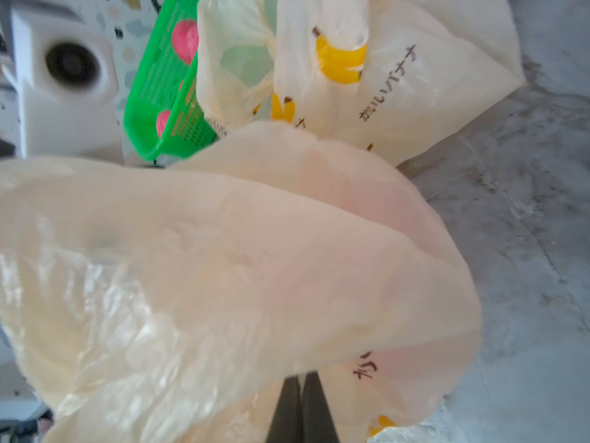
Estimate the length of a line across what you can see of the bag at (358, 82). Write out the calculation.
Actual size ~ 33.4 cm
Opposite edges: (197, 82), (523, 82)
Apparent size = 523 - 197 = 326 px
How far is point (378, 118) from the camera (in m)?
0.233
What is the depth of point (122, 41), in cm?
61.1
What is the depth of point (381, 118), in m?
0.232
